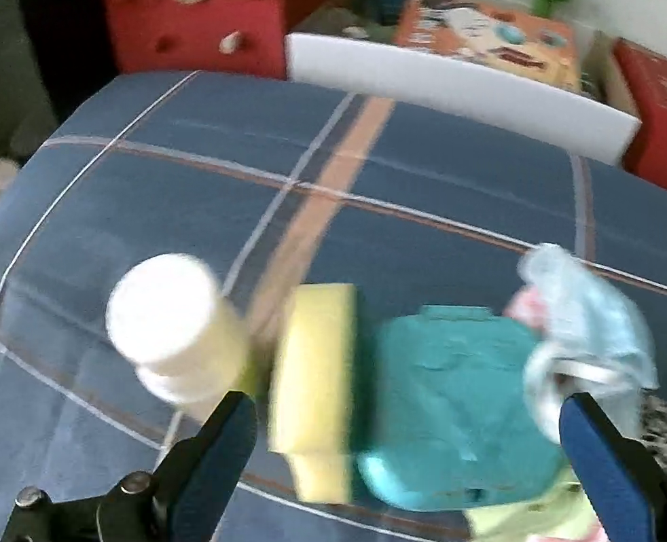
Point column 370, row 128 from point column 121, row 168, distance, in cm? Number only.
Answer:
23.2
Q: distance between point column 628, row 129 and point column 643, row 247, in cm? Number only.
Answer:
16.0
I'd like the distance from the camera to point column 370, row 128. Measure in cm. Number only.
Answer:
36.4
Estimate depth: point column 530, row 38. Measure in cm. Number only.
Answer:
43.1
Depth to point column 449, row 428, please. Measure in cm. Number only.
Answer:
14.0
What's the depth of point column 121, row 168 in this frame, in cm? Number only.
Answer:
33.9
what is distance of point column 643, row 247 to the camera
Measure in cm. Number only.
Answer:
28.7
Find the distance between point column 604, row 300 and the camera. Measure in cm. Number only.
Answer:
16.2
